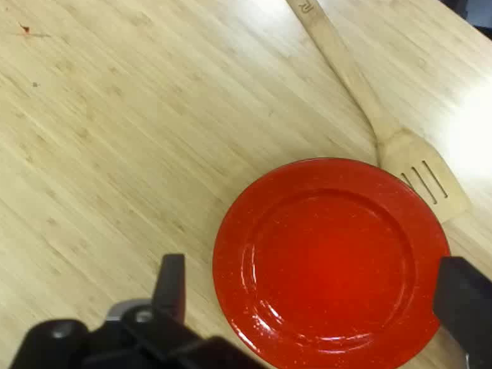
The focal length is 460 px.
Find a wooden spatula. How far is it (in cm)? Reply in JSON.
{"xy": [408, 157], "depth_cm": 48.9}
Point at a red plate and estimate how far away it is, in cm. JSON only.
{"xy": [330, 248], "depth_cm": 53.3}
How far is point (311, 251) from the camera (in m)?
0.539
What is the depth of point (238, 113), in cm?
53.4
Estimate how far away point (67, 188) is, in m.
0.613
